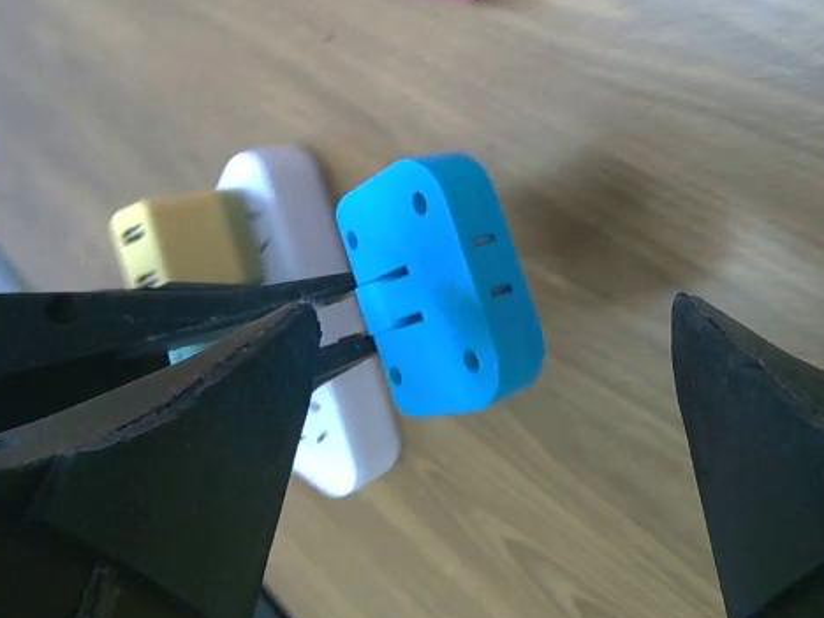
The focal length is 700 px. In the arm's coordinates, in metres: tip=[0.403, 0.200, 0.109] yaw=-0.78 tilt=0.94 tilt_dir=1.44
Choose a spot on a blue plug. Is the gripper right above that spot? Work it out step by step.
Blue plug: at (446, 301)
Where the gripper would land: (669, 251)
Offset right in the picture ≈ -0.023 m
Offset up in the picture ≈ -0.003 m
Picture right, in the arm's axes = (cos(yaw), sin(yaw)) = (cos(-0.78), sin(-0.78)) = (0.711, -0.703)
Picture up, in the arm's axes = (-sin(yaw), cos(yaw)) = (0.703, 0.711)
Move = offset right · picture right + offset up · picture up = -0.023 · (0.711, -0.703) + (-0.003) · (0.703, 0.711) = (-0.018, 0.014) m
Goal = tip + move = (0.403, 0.200) + (-0.018, 0.014) = (0.385, 0.214) m
Distance to move = √((-0.018)² + 0.014²) = 0.023 m
Lined up (within 0.02 m)? 0.023 ≥ 0.02, so no
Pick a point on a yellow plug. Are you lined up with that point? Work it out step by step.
Yellow plug: at (180, 236)
Where the gripper would land: (669, 251)
Offset right in the picture ≈ -0.165 m
Offset up in the picture ≈ -0.003 m
Picture right, in the arm's axes = (cos(yaw), sin(yaw)) = (cos(-0.78), sin(-0.78)) = (0.711, -0.703)
Picture up, in the arm's axes = (-sin(yaw), cos(yaw)) = (0.703, 0.711)
Move = offset right · picture right + offset up · picture up = -0.165 · (0.711, -0.703) + (-0.003) · (0.703, 0.711) = (-0.119, 0.114) m
Goal = tip + move = (0.403, 0.200) + (-0.119, 0.114) = (0.284, 0.314) m
Distance to move = √((-0.119)² + 0.114²) = 0.165 m
Lined up (within 0.02 m)? 0.165 ≥ 0.02, so no
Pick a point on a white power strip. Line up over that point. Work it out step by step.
White power strip: at (351, 434)
Where the gripper would land: (669, 251)
Offset right in the picture ≈ -0.130 m
Offset up in the picture ≈ -0.089 m
Picture right, in the arm's axes = (cos(yaw), sin(yaw)) = (cos(-0.78), sin(-0.78)) = (0.711, -0.703)
Picture up, in the arm's axes = (-sin(yaw), cos(yaw)) = (0.703, 0.711)
Move = offset right · picture right + offset up · picture up = -0.130 · (0.711, -0.703) + (-0.089) · (0.703, 0.711) = (-0.155, 0.028) m
Goal = tip + move = (0.403, 0.200) + (-0.155, 0.028) = (0.248, 0.228) m
Distance to move = √((-0.155)² + 0.028²) = 0.158 m
Already lined up (within 0.02 m)? 0.158 ≥ 0.02, so no
